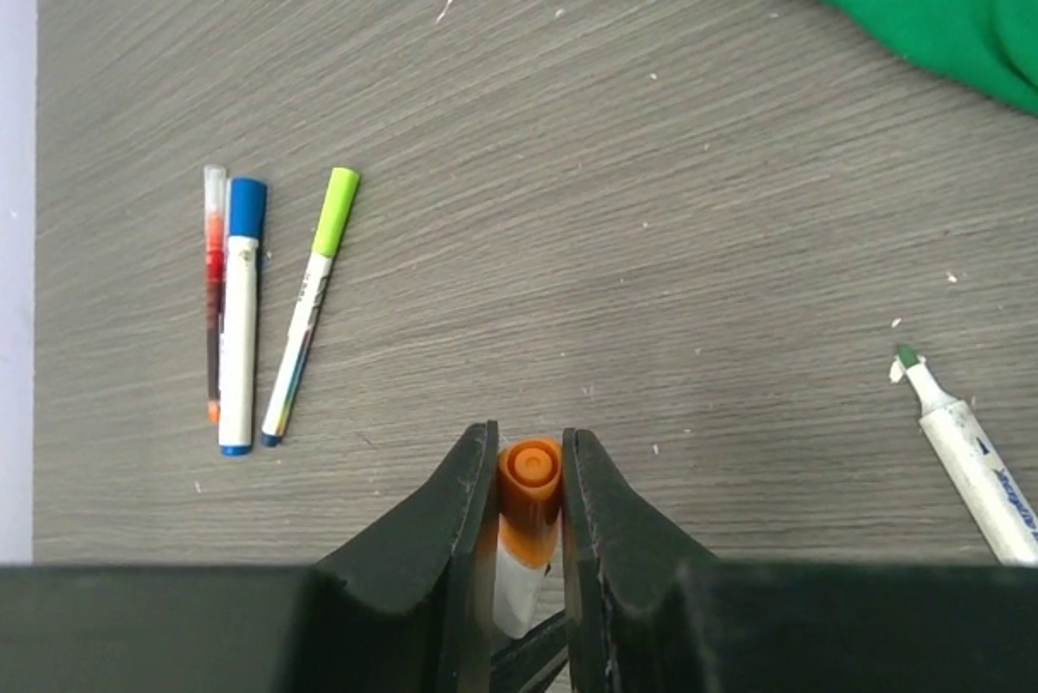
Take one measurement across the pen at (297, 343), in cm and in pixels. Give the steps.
Actual size: about 14.0 cm
Opposite edges: (268, 446), (347, 169)
Apparent size = sqrt((347 - 268)^2 + (446 - 169)^2) = 288 px
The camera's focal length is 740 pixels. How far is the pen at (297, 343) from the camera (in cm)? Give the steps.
Depth = focal length * actual size / apparent size = 740 * 14.0 / 288 = 36.0 cm
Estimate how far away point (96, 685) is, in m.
0.030
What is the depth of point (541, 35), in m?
0.291
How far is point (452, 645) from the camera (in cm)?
6.9
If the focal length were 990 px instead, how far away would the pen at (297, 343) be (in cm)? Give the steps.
Depth = focal length * actual size / apparent size = 990 * 14.0 / 288 = 48.1 cm
